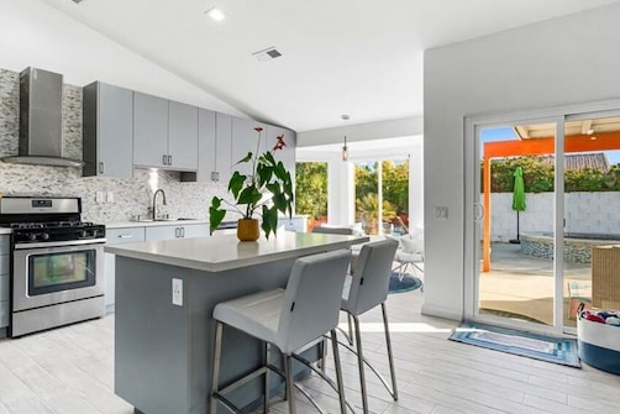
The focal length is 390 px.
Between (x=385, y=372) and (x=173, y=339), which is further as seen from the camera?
(x=385, y=372)

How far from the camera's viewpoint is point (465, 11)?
129 inches

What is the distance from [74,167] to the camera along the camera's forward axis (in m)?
4.20

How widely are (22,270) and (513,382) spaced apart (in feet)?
12.6

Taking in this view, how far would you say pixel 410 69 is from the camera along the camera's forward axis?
4.37m

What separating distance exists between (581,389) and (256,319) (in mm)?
2177

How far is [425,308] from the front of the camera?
13.1ft

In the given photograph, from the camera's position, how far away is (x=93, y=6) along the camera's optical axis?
385 centimetres

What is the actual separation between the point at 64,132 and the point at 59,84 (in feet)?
1.90

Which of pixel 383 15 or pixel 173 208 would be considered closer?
pixel 383 15

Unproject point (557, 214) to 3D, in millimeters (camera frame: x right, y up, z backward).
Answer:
(2116, -60, -3436)

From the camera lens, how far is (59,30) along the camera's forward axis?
402 cm

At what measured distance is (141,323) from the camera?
1990 mm

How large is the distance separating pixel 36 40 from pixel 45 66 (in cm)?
25

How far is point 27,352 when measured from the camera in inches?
116

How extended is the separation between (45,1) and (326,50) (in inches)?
116

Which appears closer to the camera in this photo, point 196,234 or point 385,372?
point 385,372

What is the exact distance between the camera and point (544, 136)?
137 inches

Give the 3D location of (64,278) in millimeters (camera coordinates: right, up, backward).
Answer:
(-2266, -659, -3538)

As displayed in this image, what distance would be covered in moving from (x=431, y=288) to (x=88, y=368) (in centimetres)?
304

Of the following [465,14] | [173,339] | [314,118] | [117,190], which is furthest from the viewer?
[314,118]

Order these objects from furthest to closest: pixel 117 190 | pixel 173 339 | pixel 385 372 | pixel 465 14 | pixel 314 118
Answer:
pixel 314 118
pixel 117 190
pixel 465 14
pixel 385 372
pixel 173 339

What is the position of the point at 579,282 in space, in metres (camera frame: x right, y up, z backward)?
(2.28, -0.63, -3.42)
